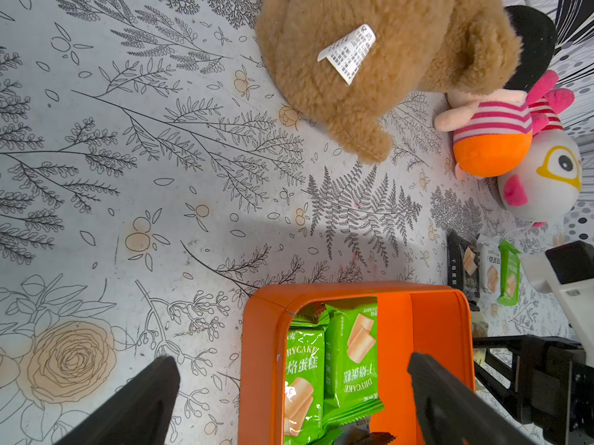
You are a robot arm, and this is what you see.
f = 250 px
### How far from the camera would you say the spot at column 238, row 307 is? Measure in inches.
Looks like 7.0 in.

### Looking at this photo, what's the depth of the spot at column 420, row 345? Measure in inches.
Approximately 10.2 in.

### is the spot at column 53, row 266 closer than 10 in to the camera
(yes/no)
yes

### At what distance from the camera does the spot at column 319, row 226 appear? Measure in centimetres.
Depth: 22.1 cm.

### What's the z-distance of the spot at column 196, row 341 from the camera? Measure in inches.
Estimated at 6.3 in.

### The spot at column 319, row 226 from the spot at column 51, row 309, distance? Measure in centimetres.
Roughly 18.0 cm in a straight line.

